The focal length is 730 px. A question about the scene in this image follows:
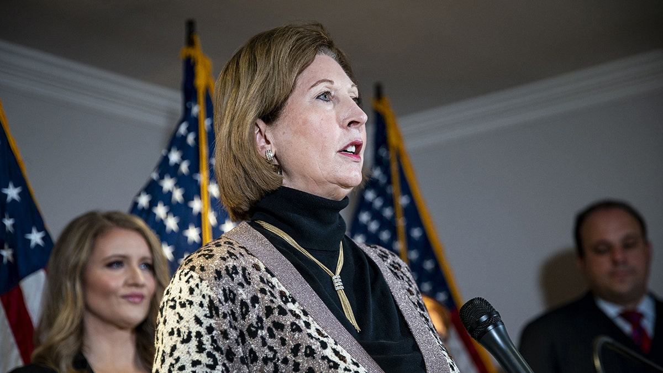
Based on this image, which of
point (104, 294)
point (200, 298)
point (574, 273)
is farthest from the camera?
point (574, 273)

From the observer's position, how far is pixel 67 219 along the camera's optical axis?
4.04 meters

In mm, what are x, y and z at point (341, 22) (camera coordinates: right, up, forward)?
(50, 854, 3773)

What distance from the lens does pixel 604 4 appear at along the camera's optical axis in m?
3.79

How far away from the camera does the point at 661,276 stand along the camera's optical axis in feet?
14.4

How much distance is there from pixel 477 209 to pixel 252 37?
403 centimetres

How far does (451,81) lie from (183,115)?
1942 mm

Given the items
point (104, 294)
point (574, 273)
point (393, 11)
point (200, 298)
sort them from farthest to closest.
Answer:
1. point (574, 273)
2. point (393, 11)
3. point (104, 294)
4. point (200, 298)

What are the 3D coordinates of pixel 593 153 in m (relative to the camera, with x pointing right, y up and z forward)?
(1.71, 0.21, 4.74)

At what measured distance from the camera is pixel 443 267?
4582 mm

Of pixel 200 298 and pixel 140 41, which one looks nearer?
pixel 200 298

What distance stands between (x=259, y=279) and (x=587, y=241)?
3.28 metres

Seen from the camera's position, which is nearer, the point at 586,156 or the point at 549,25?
the point at 549,25

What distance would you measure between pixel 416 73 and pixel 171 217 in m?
1.94

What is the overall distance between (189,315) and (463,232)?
4409mm

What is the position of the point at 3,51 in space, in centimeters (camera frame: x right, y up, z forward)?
(-173, 71, 382)

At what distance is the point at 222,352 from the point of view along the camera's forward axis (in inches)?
41.0

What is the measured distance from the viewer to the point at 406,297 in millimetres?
1381

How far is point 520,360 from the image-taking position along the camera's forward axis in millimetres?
1076

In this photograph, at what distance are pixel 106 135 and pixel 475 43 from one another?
2.24m

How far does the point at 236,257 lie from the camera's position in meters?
1.14

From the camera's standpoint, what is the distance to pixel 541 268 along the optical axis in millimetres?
4852
